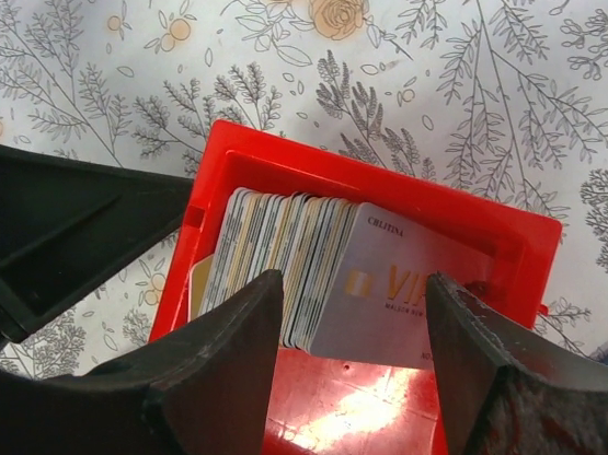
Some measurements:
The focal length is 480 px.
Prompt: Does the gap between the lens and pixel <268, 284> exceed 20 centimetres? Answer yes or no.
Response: No

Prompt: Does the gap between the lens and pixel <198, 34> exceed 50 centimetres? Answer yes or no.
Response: No

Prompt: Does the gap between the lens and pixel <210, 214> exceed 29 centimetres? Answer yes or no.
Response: No

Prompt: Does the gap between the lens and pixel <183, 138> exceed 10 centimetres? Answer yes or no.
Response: Yes

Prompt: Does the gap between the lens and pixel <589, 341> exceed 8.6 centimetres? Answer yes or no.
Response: Yes

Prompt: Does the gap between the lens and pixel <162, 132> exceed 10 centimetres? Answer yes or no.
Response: Yes

